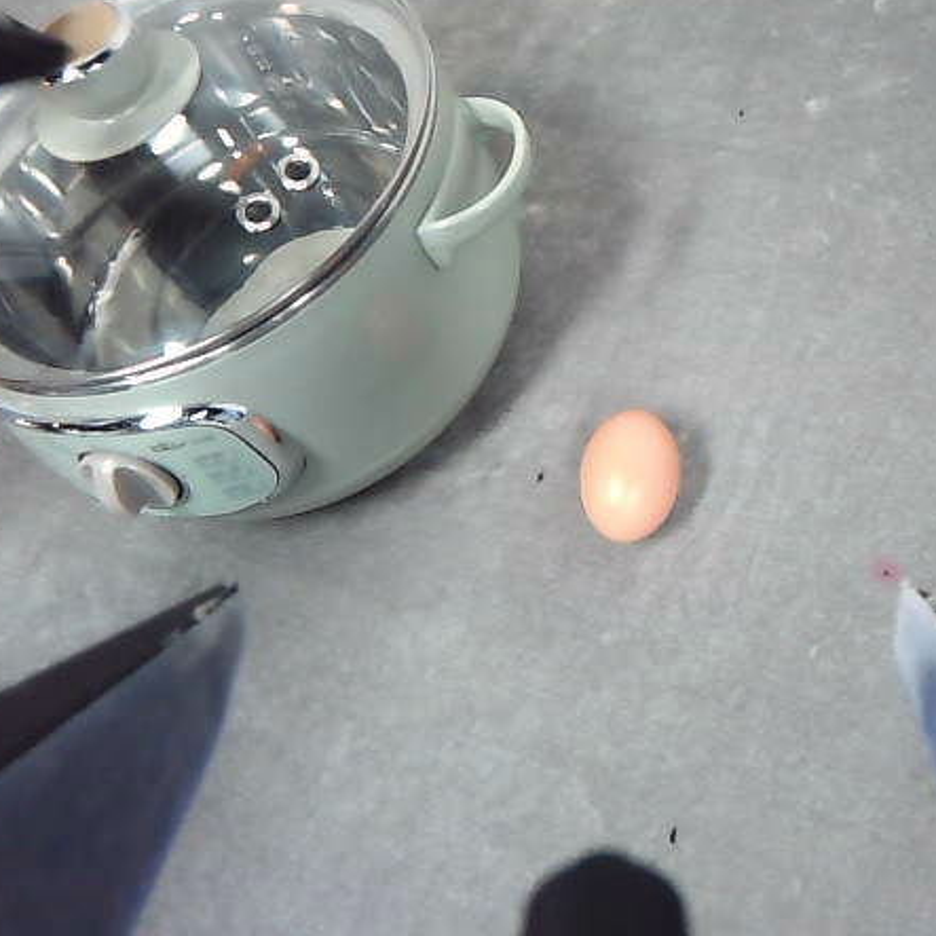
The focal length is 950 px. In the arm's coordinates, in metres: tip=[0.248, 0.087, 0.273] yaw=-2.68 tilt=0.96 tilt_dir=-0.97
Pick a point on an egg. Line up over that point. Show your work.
Egg: pixel (628, 476)
Going straight down, the gripper lands at: (724, 878)
Error right in the image ≈ -0.025 m
Error up in the image ≈ 0.144 m
Image right, in the arm's axes = (cos(yaw), sin(yaw)) = (cos(-2.68), sin(-2.68)) = (-0.895, -0.445)
Image up, in the arm's axes = (-sin(yaw), cos(yaw)) = (0.445, -0.895)
Move = error right × image right + error up × image up = -0.025 × (-0.895, -0.445) + 0.144 × (0.445, -0.895) = (0.086, -0.118) m
Goal = tip + move = (0.248, 0.087) + (0.086, -0.118) = (0.334, -0.031) m
Length of the move = √(0.086² + (-0.118)²) = 0.146 m
Lined up before moving (within 0.02 m)? 0.146 ≥ 0.02, so no
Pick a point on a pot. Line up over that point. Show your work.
Pot: pixel (324, 377)
Going straight down, the gripper lands at: (724, 878)
Error right in the image ≈ -0.135 m
Error up in the image ≈ 0.166 m
Image right, in the arm's axes = (cos(yaw), sin(yaw)) = (cos(-2.68), sin(-2.68)) = (-0.895, -0.445)
Image up, in the arm's axes = (-sin(yaw), cos(yaw)) = (0.445, -0.895)
Move = error right × image right + error up × image up = -0.135 × (-0.895, -0.445) + 0.166 × (0.445, -0.895) = (0.195, -0.088) m
Goal = tip + move = (0.248, 0.087) + (0.195, -0.088) = (0.443, -0.001) m
Length of the move = √(0.195² + (-0.088)²) = 0.214 m
Lined up before moving (within 0.02 m)? 0.214 ≥ 0.02, so no
